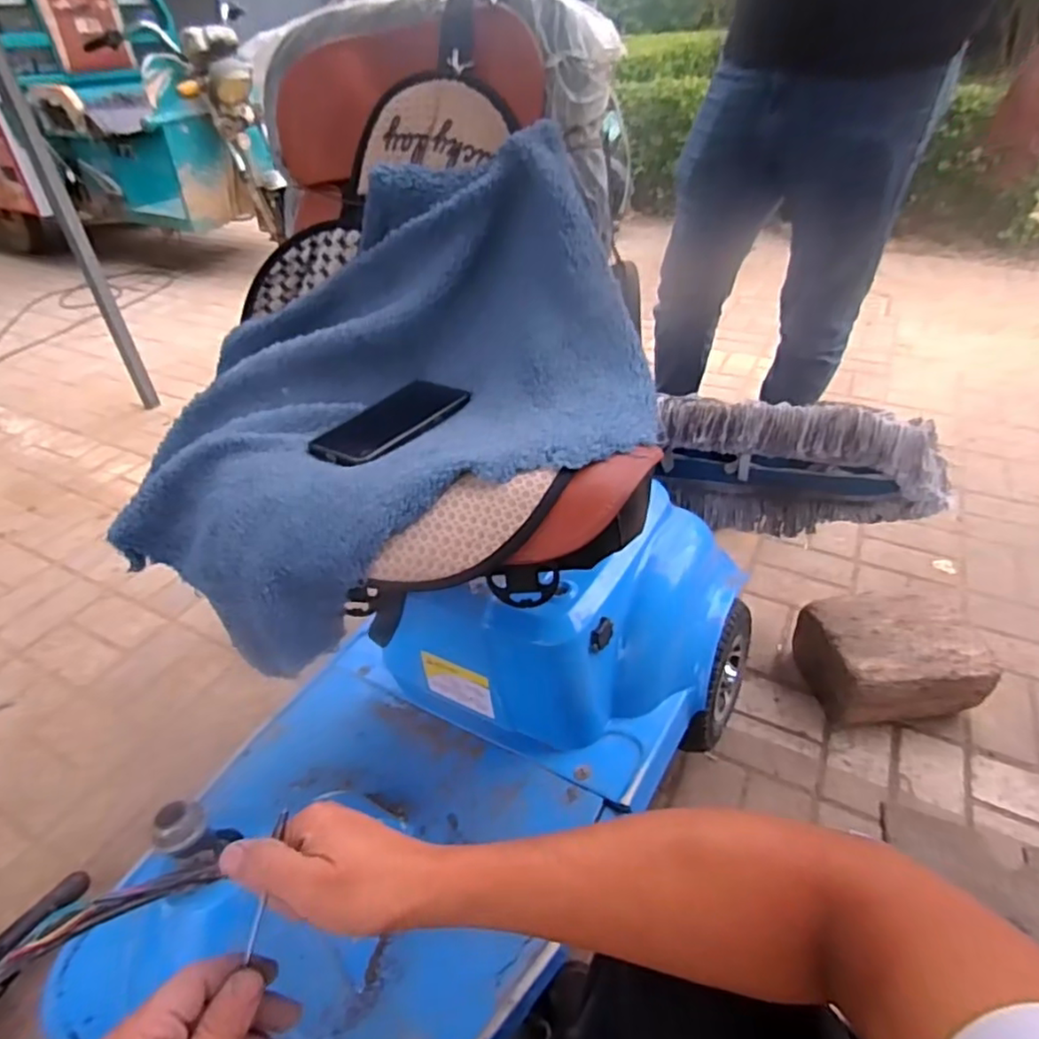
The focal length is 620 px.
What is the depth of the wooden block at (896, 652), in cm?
103.8
